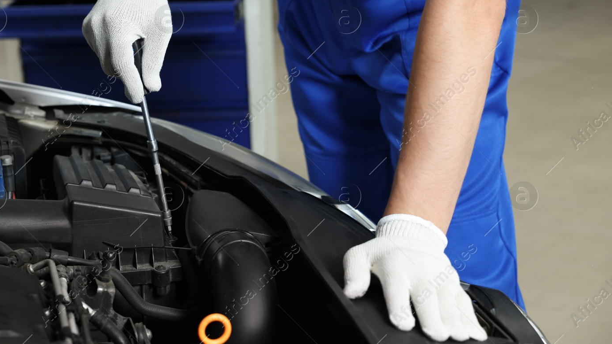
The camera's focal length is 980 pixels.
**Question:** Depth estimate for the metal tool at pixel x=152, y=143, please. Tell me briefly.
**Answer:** Somewhere near 1.29 m.

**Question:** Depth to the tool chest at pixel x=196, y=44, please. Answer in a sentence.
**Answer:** The camera is 2.18 m from the tool chest at pixel x=196, y=44.

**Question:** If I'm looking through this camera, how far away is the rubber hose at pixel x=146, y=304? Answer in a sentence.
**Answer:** It's 1.14 m away.

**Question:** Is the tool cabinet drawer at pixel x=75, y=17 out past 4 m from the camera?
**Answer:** No

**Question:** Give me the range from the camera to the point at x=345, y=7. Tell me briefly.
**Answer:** 1.48 m or so.

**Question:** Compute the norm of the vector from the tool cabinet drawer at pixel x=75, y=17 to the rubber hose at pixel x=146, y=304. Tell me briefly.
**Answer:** Close to 1.09 m.

